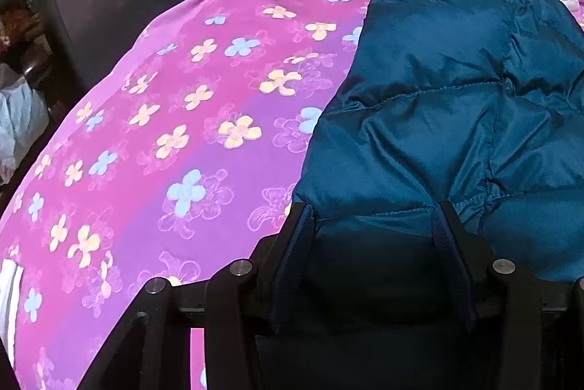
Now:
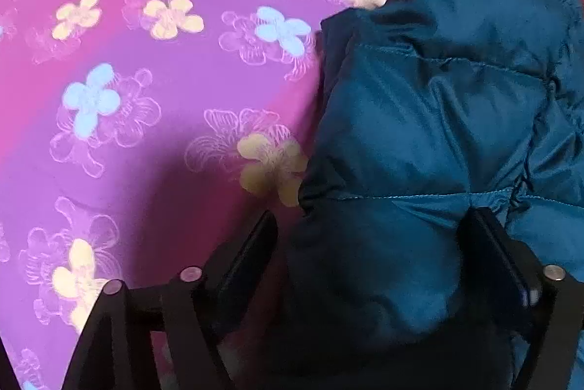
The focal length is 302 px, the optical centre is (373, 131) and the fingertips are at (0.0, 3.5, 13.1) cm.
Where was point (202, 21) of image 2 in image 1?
[260, 130]
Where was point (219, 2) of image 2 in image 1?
[272, 112]
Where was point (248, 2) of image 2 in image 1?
[293, 107]
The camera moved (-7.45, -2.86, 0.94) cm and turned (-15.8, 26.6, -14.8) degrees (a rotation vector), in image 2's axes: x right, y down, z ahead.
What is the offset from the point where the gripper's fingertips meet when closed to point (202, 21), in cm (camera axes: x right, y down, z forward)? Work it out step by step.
Match in image 1: (260, 130)
Lens distortion: too large to triangulate
Estimated depth ≈ 15.0 cm
Right of the camera ≈ -10.2 cm
Down from the camera ≈ -6.5 cm
Offset = (right, down, depth) − fingertips = (-10.2, -6.5, 15.0) − (0.0, 3.5, 13.1) = (-10.2, -10.0, 1.9) cm
Would closing now pinch that exact spot? no
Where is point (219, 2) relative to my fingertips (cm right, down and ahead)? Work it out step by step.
Match in image 1: (272, 112)
Lens distortion: too large to triangulate
Estimated depth ≈ 16.2 cm
Right of the camera ≈ -9.9 cm
Down from the camera ≈ -8.3 cm
Offset = (right, down, depth) − fingertips = (-9.9, -8.3, 16.2) − (0.0, 3.5, 13.1) = (-9.9, -11.8, 3.1) cm
Would closing now pinch that exact spot? no
